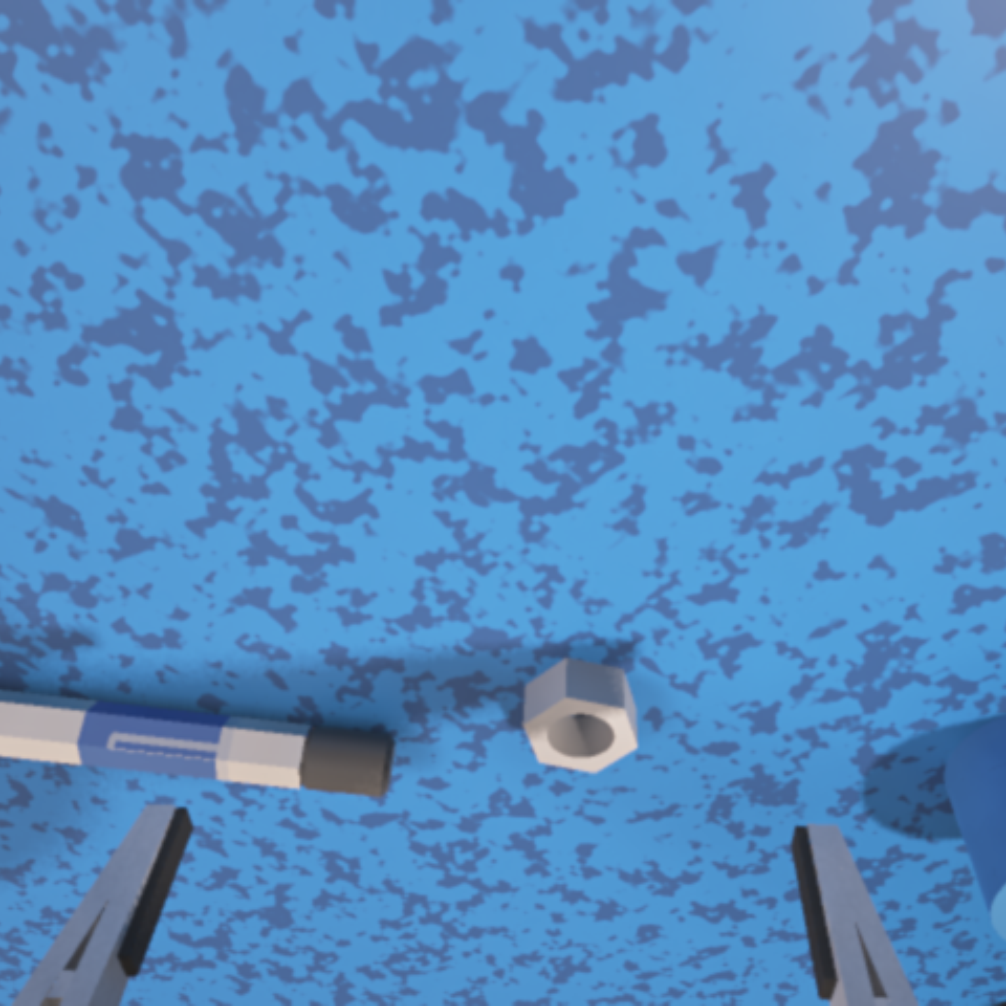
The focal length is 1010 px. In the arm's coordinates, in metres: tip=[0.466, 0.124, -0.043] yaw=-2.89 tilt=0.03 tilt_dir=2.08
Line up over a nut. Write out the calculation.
Nut: at (581, 732)
Going straight down, the gripper lands at: (507, 617)
Gap right in the picture: about 0.012 m
Gap up in the picture: about -0.023 m
Picture right, in the arm's axes = (cos(yaw), sin(yaw)) = (cos(-2.89), sin(-2.89)) = (-0.969, -0.249)
Picture up, in the arm's axes = (-sin(yaw), cos(yaw)) = (0.249, -0.969)
Move = gap right * picture right + gap up * picture up = 0.012 * (-0.969, -0.249) + (-0.023) * (0.249, -0.969) = (-0.017, 0.019) m
New position = tip + move = (0.466, 0.124) + (-0.017, 0.019) = (0.449, 0.143) m
Distance to move = sqrt((-0.017)^2 + 0.019^2) = 0.025 m
Lined up to begin with (within 0.02 m)? 0.025 >= 0.02, so no
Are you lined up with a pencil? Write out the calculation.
Pencil: at (135, 738)
Going straight down, the gripper lands at: (507, 617)
Gap right in the picture: about -0.060 m
Gap up in the picture: about -0.020 m
Picture right, in the arm's axes = (cos(yaw), sin(yaw)) = (cos(-2.89), sin(-2.89)) = (-0.969, -0.249)
Picture up, in the arm's axes = (-sin(yaw), cos(yaw)) = (0.249, -0.969)
Move = gap right * picture right + gap up * picture up = -0.060 * (-0.969, -0.249) + (-0.020) * (0.249, -0.969) = (0.053, 0.034) m
New position = tip + move = (0.466, 0.124) + (0.053, 0.034) = (0.519, 0.158) m
Distance to move = sqrt(0.053^2 + 0.034^2) = 0.063 m
Lined up (within 0.02 m)? 0.063 >= 0.02, so no
